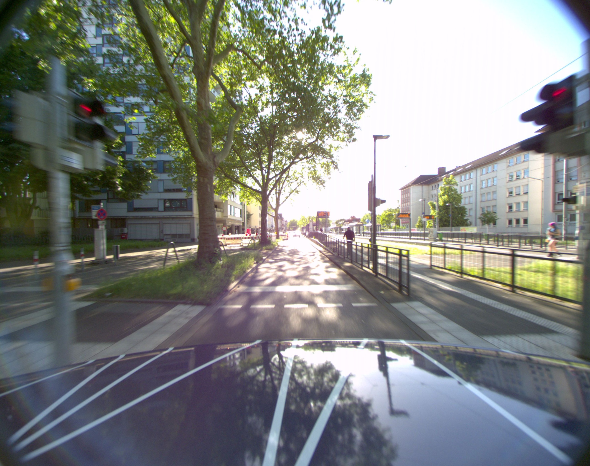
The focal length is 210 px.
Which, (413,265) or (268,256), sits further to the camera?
(268,256)

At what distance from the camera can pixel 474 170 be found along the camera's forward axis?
2080 inches

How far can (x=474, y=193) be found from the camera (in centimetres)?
5281

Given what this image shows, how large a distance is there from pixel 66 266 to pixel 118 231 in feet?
80.6

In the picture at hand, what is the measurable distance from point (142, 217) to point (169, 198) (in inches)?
183

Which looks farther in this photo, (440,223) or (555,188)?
(440,223)

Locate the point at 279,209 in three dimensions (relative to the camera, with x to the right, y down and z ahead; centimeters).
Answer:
(-264, -397, 3213)

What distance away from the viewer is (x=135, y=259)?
526 inches

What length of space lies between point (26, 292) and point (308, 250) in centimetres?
1424

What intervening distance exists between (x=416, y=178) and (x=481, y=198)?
2549 centimetres

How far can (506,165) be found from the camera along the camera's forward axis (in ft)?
147

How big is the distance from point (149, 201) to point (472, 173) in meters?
74.4

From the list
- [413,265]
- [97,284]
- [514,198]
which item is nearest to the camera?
[97,284]

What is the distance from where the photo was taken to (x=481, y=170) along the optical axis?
167 ft

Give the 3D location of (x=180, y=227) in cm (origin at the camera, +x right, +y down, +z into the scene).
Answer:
(-1658, -106, 2978)

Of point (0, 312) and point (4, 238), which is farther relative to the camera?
point (4, 238)

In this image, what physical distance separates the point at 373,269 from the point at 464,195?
6661cm

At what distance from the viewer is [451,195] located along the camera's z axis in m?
48.8

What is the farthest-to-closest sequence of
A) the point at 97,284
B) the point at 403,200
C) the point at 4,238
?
1. the point at 403,200
2. the point at 4,238
3. the point at 97,284

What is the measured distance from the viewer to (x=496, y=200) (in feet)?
155

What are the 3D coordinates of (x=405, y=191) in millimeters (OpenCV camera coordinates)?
(40345, -16324, 76342)

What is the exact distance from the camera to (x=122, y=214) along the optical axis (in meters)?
29.9

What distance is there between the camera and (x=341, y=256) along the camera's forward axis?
36.4 ft
